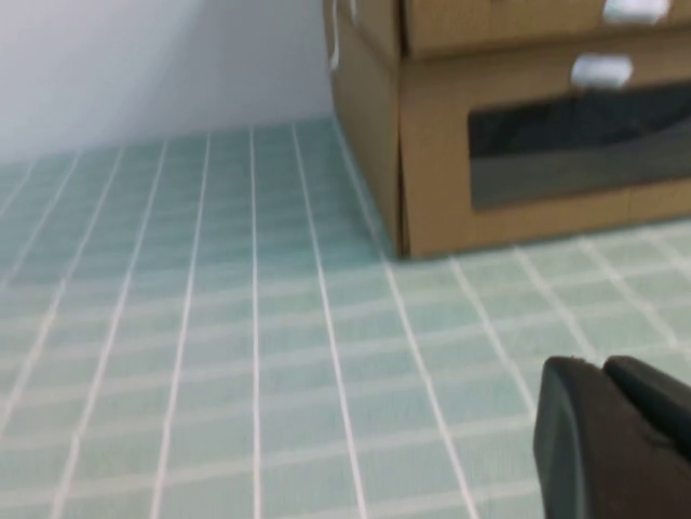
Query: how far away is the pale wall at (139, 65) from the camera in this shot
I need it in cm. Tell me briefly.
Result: About 71.1 centimetres from the camera.
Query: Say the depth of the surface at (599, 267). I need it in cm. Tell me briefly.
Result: 44.5 centimetres from the camera.
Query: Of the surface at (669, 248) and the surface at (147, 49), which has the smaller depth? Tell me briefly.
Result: It looks like the surface at (669, 248) is nearer.
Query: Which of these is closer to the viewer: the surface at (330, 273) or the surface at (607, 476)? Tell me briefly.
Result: The surface at (607, 476), I think.
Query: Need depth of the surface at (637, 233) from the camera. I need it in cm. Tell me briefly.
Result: The depth is 47.6 centimetres.
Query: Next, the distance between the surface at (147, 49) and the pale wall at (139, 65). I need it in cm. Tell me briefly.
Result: 2.0 centimetres or so.
